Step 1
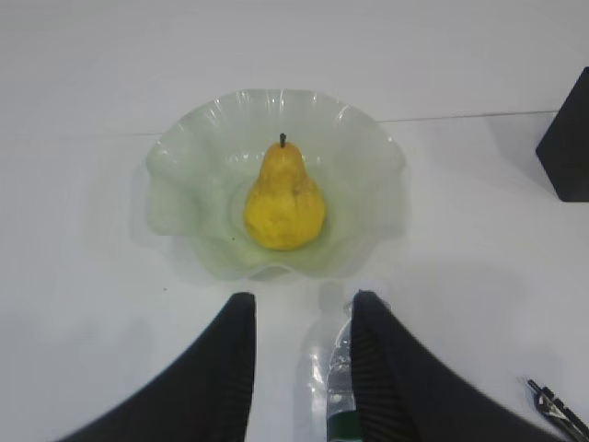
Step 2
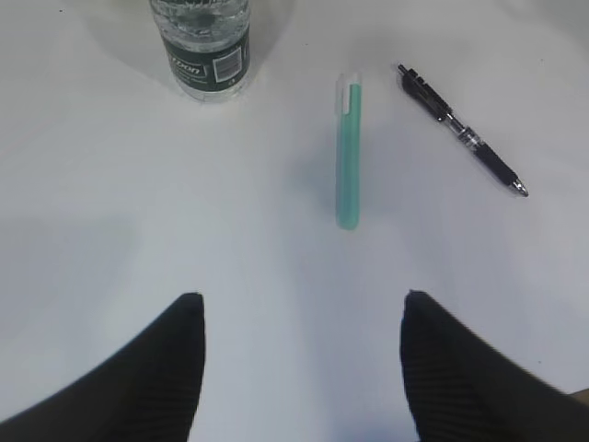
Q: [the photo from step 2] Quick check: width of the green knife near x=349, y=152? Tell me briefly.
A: The green knife near x=349, y=152 is approximately 1.9cm in width.
